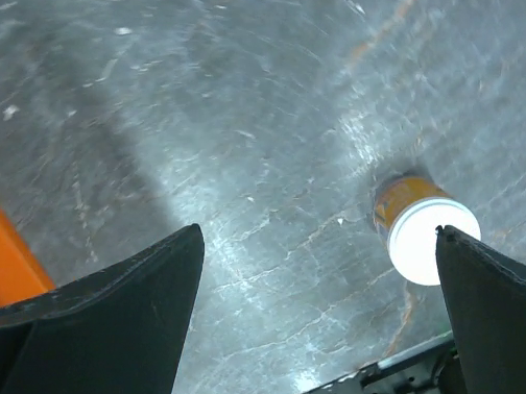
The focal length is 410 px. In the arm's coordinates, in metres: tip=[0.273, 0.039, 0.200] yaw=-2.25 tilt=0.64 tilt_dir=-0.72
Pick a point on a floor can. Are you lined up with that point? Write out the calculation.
Floor can: pixel (423, 229)
Spot straight below the gripper: (312, 154)
Error right in the picture ≈ 0.077 m
Error up in the picture ≈ -0.042 m
Picture right, in the arm's axes = (cos(yaw), sin(yaw)) = (cos(-2.25), sin(-2.25)) = (-0.628, -0.778)
Picture up, in the arm's axes = (-sin(yaw), cos(yaw)) = (0.778, -0.628)
Move = error right × picture right + error up × picture up = 0.077 × (-0.628, -0.778) + (-0.042) × (0.778, -0.628) = (-0.081, -0.034) m
New position = tip + move = (0.273, 0.039) + (-0.081, -0.034) = (0.192, 0.005) m
Distance to move = √((-0.081)² + (-0.034)²) = 0.088 m
Lined up (within 0.02 m)? 0.088 ≥ 0.02, so no
